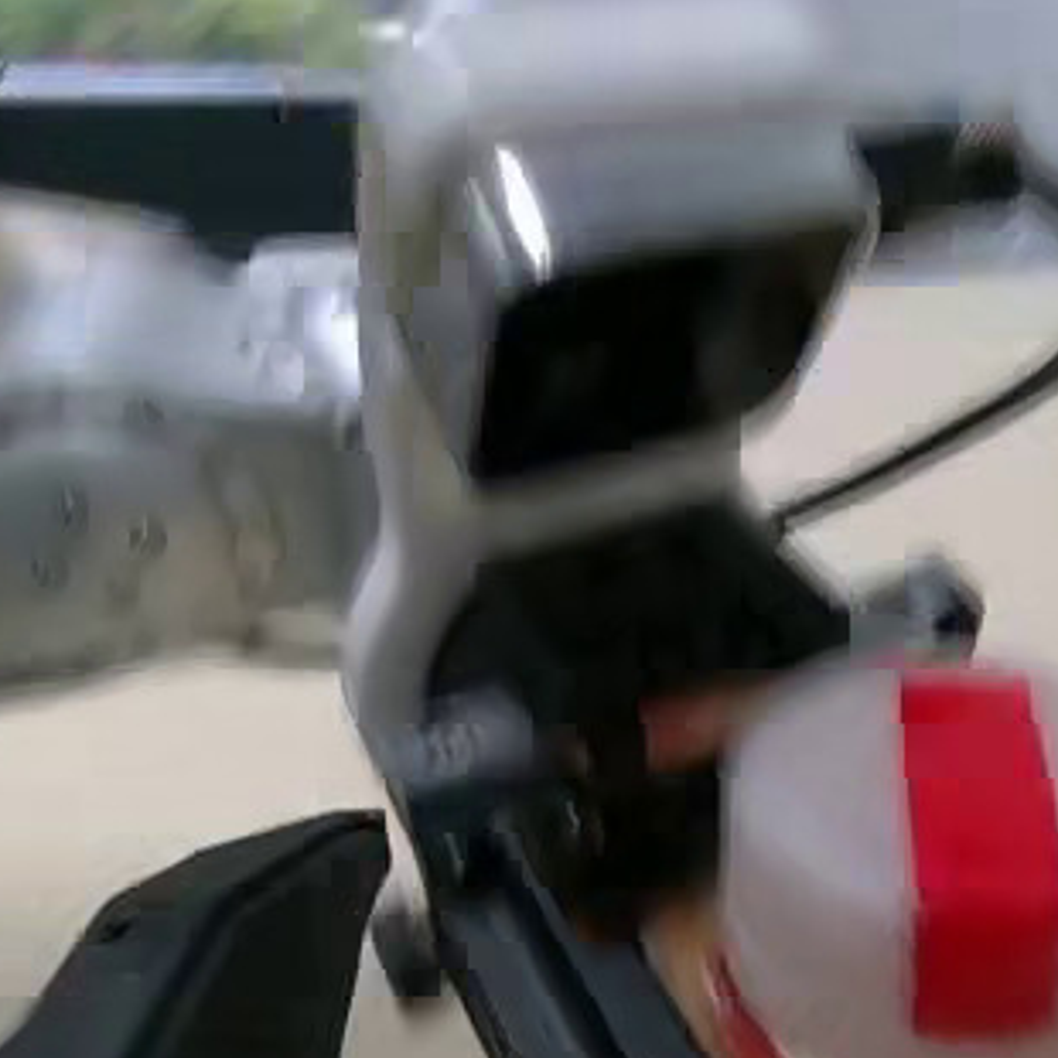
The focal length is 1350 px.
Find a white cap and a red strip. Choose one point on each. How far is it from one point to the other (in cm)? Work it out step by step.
White cap: pixel (957, 841), depth ≈ 10.5 cm
Red strip: pixel (994, 895), depth ≈ 10.2 cm
Difference in the image plane ≈ 0.4 cm
Depth difference = 10.5 - 10.2 = 0.3 cm
Straight-line distance = √(difference in the image plane² + depth difference²) = √(0.4² + 0.3²) = 0.5 cm
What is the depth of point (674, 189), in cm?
12.1
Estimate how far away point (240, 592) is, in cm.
23.5
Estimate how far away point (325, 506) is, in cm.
22.8
